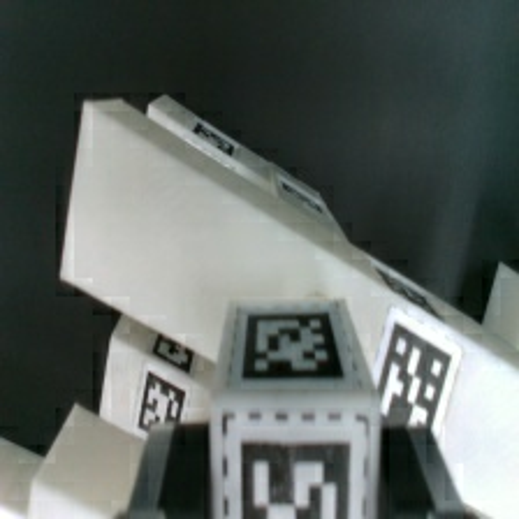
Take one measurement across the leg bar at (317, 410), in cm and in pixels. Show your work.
Real span ≈ 3.1 cm
Edge pixels: (212, 410), (378, 410)
Apparent span = 378 - 212 = 166 px
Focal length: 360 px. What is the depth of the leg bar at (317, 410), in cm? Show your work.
Depth = focal length × real span / apparent span = 360 × 3.1 / 166 = 6.7 cm
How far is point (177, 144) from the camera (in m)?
0.119
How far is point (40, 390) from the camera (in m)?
0.219
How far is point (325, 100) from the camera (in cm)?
20.2
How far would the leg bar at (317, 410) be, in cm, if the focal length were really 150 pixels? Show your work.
Depth = focal length × real span / apparent span = 150 × 3.1 / 166 = 2.8 cm
